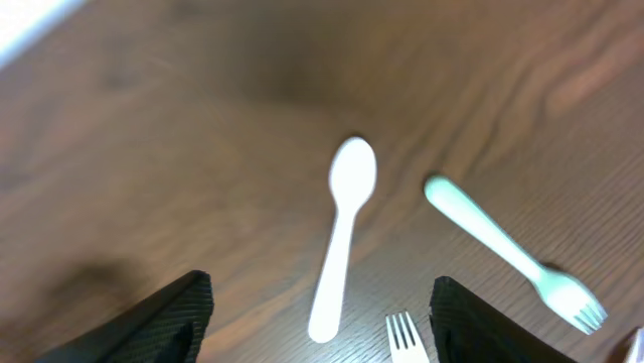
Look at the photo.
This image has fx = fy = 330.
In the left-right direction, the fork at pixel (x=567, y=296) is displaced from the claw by 17.8 cm right.
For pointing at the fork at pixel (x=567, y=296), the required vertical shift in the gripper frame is down.
